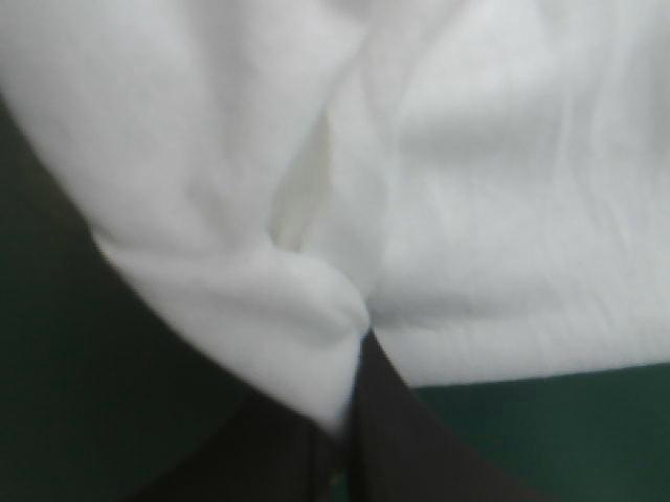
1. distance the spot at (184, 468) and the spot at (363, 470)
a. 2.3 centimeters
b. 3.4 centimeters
a
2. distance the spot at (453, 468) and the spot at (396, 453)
0.8 centimeters
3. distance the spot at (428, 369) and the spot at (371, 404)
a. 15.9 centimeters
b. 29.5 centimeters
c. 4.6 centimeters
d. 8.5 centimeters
c
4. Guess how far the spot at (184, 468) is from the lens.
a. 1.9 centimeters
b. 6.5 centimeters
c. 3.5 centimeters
b
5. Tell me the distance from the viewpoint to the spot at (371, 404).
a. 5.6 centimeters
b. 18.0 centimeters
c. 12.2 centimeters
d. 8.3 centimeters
d
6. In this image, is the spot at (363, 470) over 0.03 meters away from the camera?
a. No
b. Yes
b
